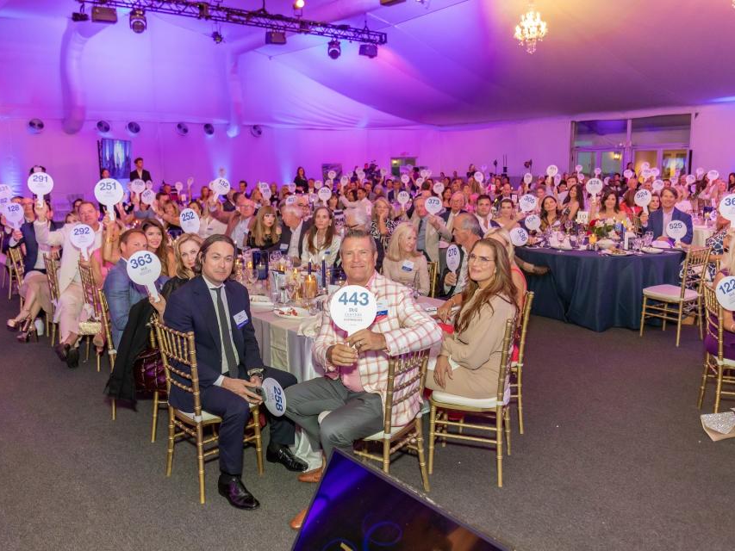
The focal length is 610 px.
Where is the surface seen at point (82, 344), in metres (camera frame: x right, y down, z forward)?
(-2.84, 0.69, 6.12)

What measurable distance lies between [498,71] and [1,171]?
14.3 meters

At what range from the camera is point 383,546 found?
108 centimetres

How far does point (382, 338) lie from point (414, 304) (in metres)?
0.43

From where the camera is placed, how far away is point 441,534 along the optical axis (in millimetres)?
1031

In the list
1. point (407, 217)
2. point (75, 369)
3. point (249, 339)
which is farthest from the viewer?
point (407, 217)

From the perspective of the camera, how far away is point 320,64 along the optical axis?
20.0m

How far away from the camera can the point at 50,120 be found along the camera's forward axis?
58.2 feet

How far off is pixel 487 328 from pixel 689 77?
15.0 metres

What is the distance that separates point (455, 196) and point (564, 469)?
14.6 ft

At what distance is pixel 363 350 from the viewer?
2.71 meters

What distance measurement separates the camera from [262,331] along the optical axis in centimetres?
401

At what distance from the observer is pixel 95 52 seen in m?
17.1

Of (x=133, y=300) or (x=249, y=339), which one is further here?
(x=133, y=300)

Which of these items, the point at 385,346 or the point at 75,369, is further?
the point at 75,369

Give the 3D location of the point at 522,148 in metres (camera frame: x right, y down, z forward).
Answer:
(5.65, -4.63, 22.07)

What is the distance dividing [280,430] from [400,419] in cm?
92

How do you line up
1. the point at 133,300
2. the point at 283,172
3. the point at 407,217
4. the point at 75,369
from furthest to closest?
the point at 283,172, the point at 407,217, the point at 75,369, the point at 133,300

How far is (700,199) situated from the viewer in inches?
445

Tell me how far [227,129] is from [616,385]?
18335 mm

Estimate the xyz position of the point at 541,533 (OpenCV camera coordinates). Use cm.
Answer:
(83, 123, 290)

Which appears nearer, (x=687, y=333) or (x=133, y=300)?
(x=133, y=300)

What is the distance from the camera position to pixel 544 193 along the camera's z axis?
12.2 m
